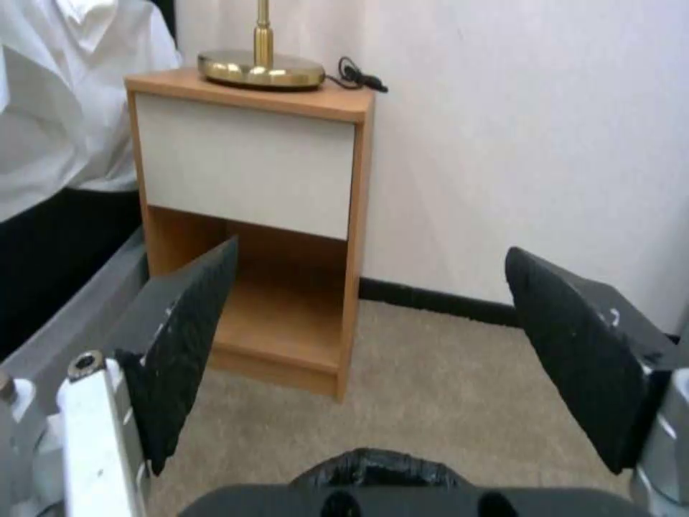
the point at column 458, row 400 depth estimate: 76cm
the point at column 349, row 146 depth estimate: 55cm
the point at column 563, row 52 depth estimate: 75cm
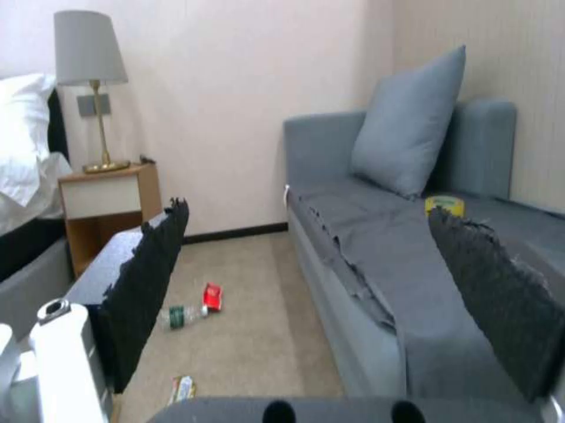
the point at column 480, row 347 depth estimate: 48cm
the point at column 10, row 128 depth estimate: 142cm
the point at column 179, row 97 depth estimate: 178cm
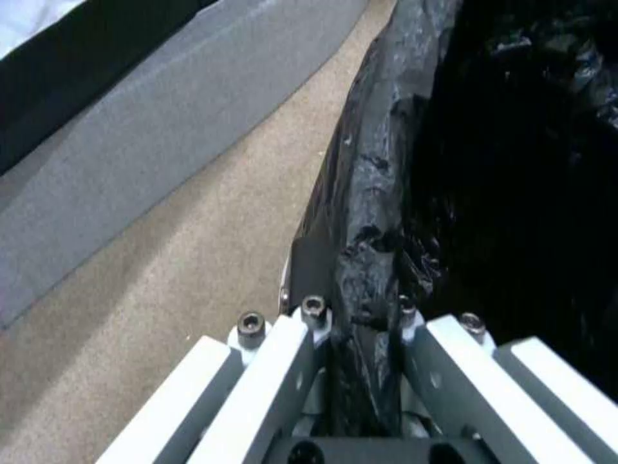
the point at column 42, row 400 depth estimate: 40cm
the point at column 56, row 23 depth estimate: 27cm
the point at column 11, row 58 depth estimate: 25cm
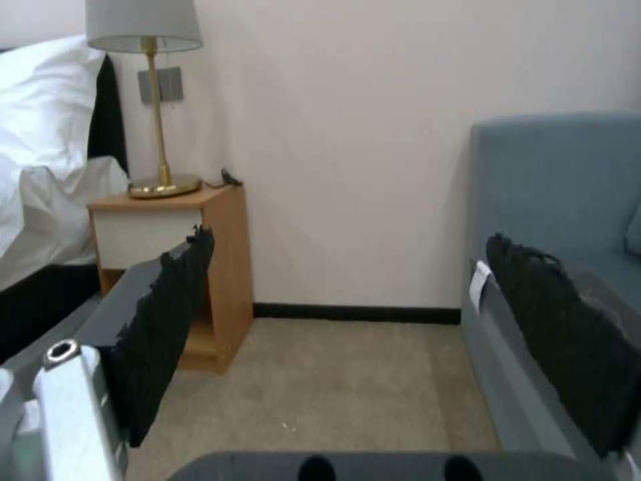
the point at column 179, row 45 depth estimate: 106cm
the point at column 213, row 56 depth estimate: 121cm
the point at column 158, row 454 depth estimate: 82cm
